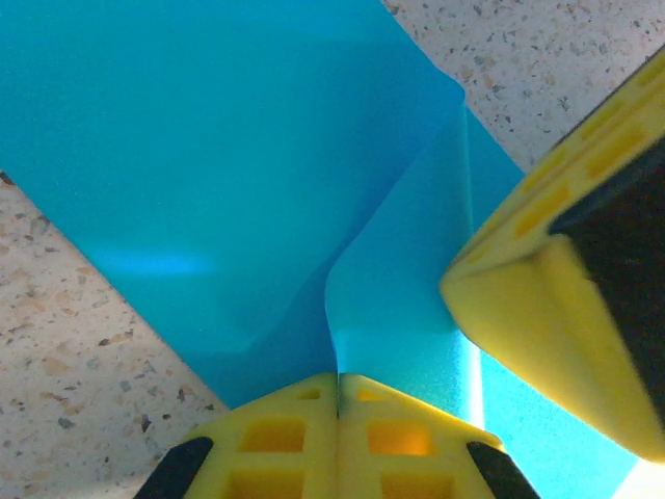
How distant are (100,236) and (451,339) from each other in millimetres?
83

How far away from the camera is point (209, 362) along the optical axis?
9.0cm

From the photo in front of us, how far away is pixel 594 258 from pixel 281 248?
0.217 feet

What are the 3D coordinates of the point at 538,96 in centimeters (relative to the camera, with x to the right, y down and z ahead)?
(6.1, -4.5, 11.9)

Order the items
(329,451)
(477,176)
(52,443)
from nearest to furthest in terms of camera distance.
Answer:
(329,451) → (52,443) → (477,176)

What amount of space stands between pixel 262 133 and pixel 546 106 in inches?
3.32

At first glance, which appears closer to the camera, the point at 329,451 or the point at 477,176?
the point at 329,451

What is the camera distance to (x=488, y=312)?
0.068m

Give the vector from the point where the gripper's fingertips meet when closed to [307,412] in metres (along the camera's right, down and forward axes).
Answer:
(-0.006, -0.005, -0.020)

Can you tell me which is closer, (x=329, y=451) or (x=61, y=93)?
(x=329, y=451)

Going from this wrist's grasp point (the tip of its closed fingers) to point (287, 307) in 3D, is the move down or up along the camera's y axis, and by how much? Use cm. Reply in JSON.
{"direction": "up", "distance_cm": 2.1}

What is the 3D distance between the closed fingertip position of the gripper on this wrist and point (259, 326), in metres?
0.024

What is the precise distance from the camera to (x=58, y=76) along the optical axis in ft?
0.295

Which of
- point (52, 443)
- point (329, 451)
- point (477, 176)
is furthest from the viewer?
point (477, 176)

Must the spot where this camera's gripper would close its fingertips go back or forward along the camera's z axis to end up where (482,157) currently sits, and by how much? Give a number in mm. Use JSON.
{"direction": "forward", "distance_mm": 18}

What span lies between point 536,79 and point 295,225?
8.6cm

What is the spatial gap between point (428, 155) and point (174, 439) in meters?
0.091

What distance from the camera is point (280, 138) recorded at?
0.100m

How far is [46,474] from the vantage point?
0.266 feet

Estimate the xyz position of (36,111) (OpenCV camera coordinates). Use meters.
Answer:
(-0.065, -0.030, 0.088)

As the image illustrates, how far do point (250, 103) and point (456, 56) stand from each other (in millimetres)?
60

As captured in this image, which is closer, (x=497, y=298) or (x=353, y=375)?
(x=497, y=298)

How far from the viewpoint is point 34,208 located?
86 mm

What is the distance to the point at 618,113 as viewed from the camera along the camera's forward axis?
6.2cm

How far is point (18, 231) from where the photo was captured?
85 mm

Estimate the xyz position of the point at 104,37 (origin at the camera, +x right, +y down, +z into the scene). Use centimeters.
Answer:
(-5.3, -4.9, 9.3)

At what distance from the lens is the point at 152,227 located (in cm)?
9.1
